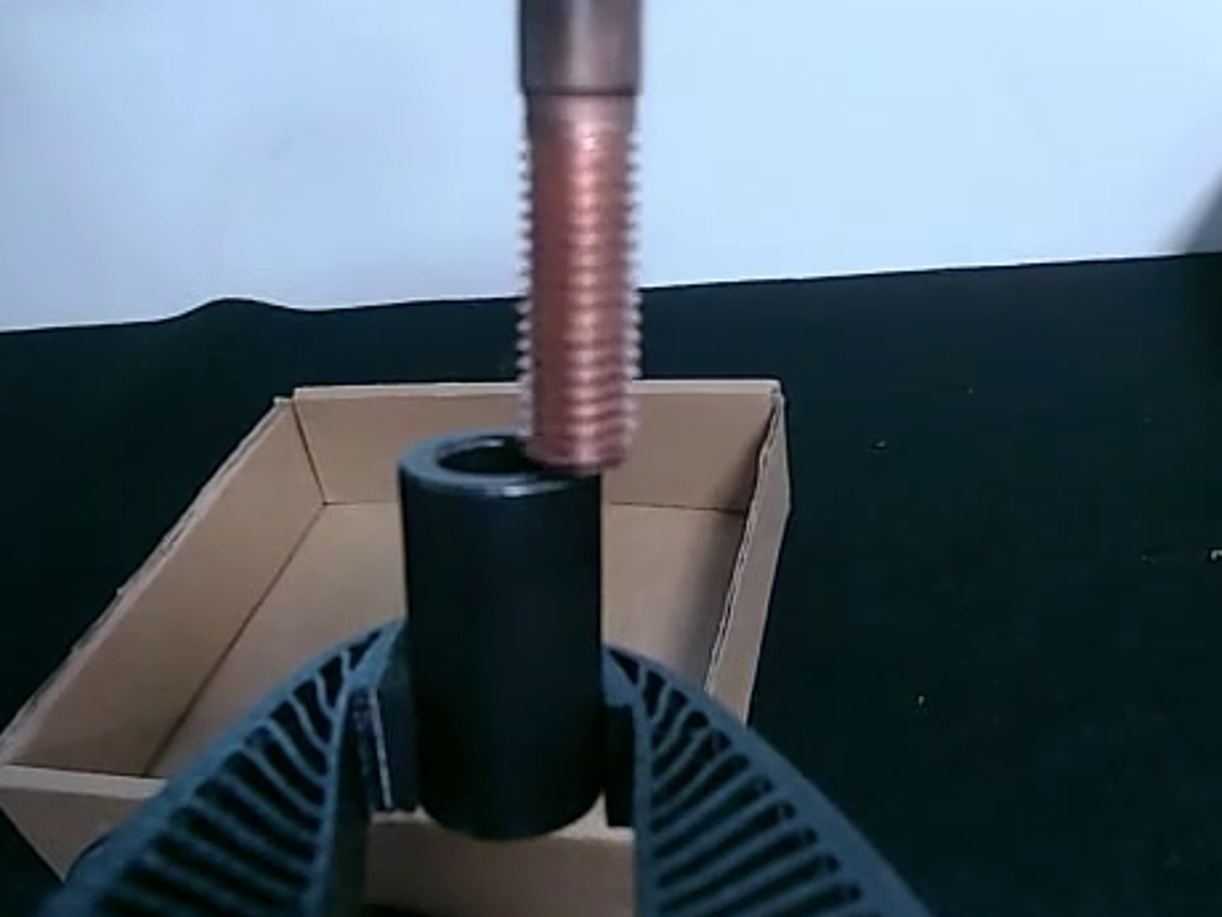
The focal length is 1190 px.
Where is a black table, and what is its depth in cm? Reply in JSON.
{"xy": [1079, 639], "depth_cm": 29.2}
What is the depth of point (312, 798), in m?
0.106
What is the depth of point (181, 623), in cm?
32.8
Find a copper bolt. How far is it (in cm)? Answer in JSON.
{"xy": [577, 240], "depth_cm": 9.5}
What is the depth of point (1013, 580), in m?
0.314
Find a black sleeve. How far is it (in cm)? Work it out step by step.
Pixel: (495, 572)
Edges: (500, 437), (500, 838)
Size in pixels = 838 - 437 = 401 px
Real size ≈ 4.0 cm
Distance from the camera = focal length * real size / size in pixels = 1190 * 4.0 / 401 = 11.9 cm
